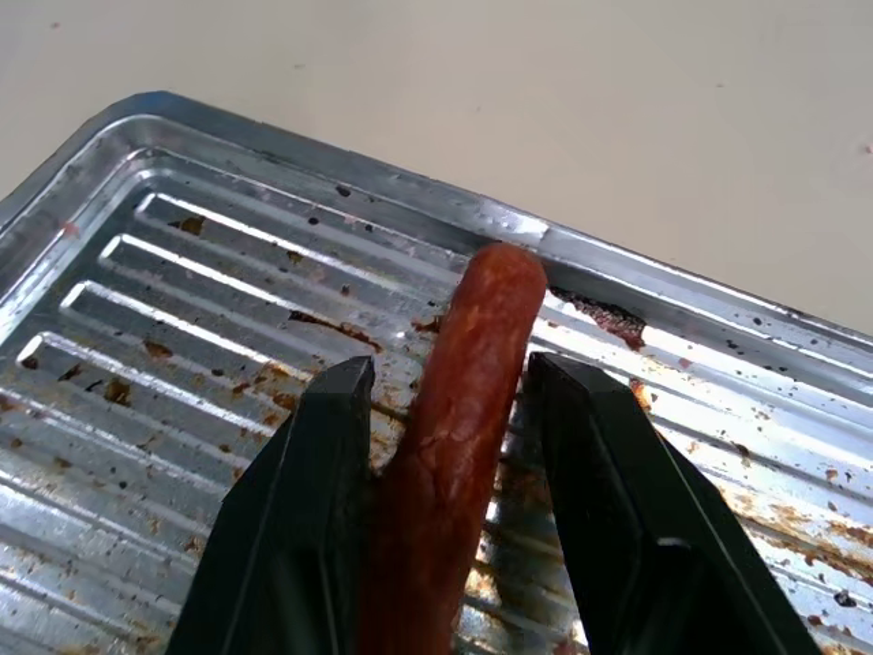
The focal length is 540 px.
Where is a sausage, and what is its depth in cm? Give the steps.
Position in the image: (434, 487)
Edge pixels: (402, 441), (495, 466)
Span in pixels = sqrt((495 - 402)**2 + (466 - 441)**2) = 96 px
Physical span ~ 1.6 cm
Distance = focal length * physical span / span in pixels = 540 * 1.6 / 96 = 9.0 cm
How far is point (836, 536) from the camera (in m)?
0.103
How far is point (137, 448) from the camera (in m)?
0.104
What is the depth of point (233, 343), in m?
0.114
